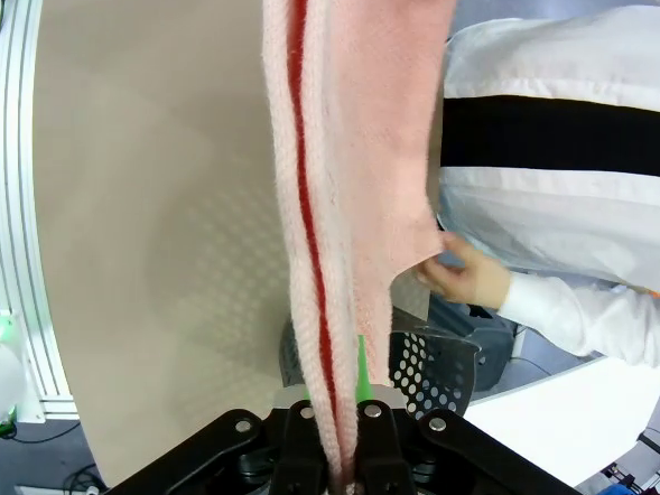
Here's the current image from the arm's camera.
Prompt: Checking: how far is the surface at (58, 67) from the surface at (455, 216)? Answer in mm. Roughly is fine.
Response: 634 mm

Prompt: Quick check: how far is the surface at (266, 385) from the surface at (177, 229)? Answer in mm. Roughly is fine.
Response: 281 mm

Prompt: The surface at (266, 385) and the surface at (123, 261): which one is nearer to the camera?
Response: the surface at (123, 261)

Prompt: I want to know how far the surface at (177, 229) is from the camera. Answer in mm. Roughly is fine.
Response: 516 mm

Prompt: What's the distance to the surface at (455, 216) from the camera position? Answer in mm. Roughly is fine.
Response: 639 mm

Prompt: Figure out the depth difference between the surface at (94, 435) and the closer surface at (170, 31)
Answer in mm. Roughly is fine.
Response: 87 mm

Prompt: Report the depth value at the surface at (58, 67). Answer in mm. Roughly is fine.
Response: 413 mm

